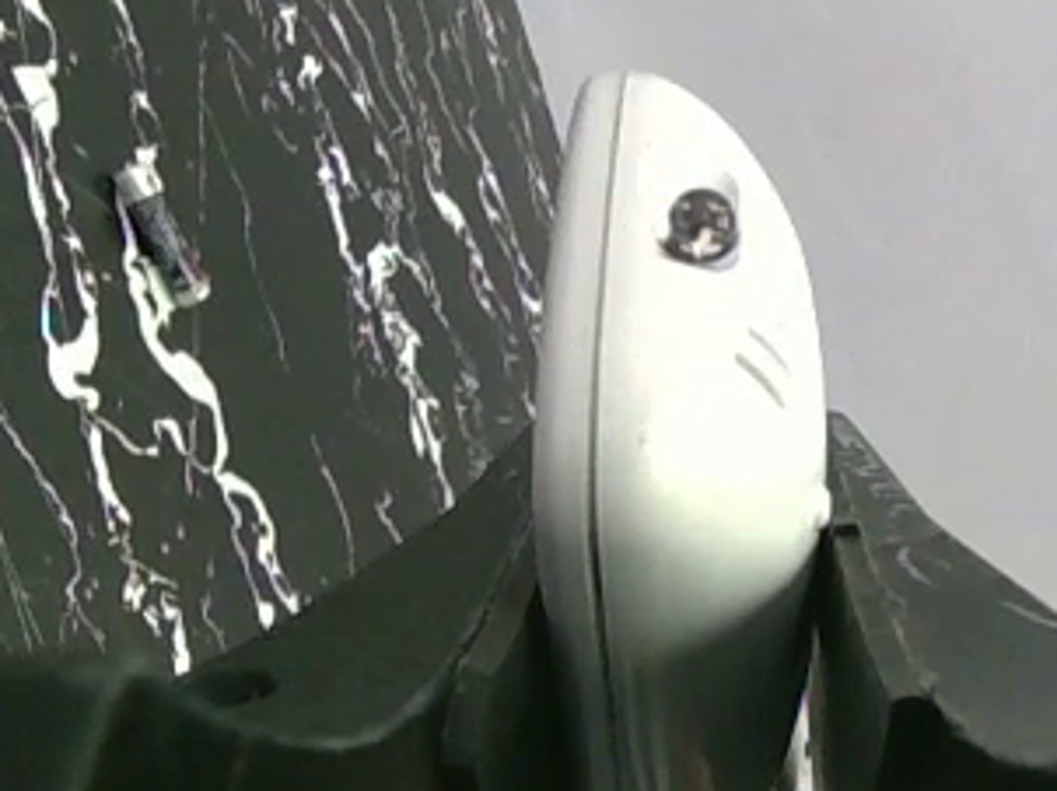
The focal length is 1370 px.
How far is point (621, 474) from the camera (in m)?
0.086
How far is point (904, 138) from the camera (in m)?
0.798
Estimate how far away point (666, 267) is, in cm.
9.4
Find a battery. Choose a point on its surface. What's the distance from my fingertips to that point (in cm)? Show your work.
Where the fingertips would meet: pixel (694, 442), depth ≈ 14.9 cm
Battery: pixel (141, 201), depth ≈ 38.3 cm
Ahead = object depth − fingertip depth = 38.3 − 14.9 = 23.4 cm
Right of the fingertips ≈ -15.9 cm
Down from the fingertips ≈ -3.7 cm
Distance = √(ahead² + right² + down²) = √(23.4² + (-15.9)² + (-3.7)²) = 28.5 cm
